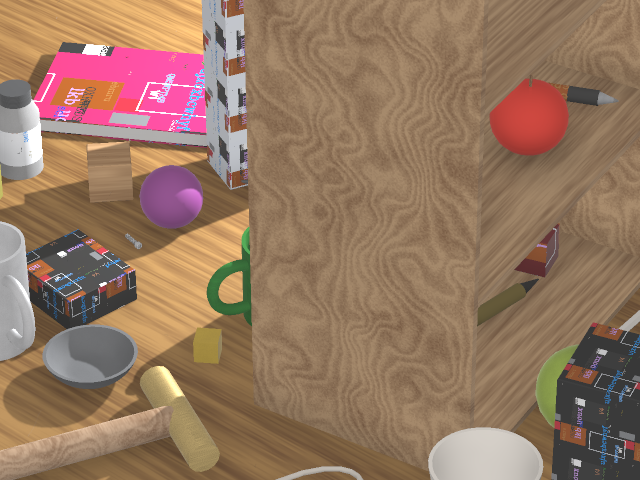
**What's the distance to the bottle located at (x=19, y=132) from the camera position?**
Its depth is about 2.42 meters.

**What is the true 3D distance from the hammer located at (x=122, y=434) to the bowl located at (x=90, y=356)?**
Estimated: 0.13 meters.

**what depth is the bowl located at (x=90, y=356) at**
Approximately 2.23 meters.

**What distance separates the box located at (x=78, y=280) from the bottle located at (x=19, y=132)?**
0.22 meters or so.

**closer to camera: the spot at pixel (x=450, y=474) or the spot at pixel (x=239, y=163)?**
The spot at pixel (x=450, y=474), by the look of it.

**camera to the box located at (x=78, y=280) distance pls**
Roughly 2.27 meters from the viewpoint.

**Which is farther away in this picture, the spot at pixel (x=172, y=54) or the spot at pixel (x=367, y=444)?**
The spot at pixel (x=172, y=54) is more distant.

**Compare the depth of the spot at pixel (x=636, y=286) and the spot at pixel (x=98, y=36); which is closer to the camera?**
The spot at pixel (x=636, y=286) is in front.

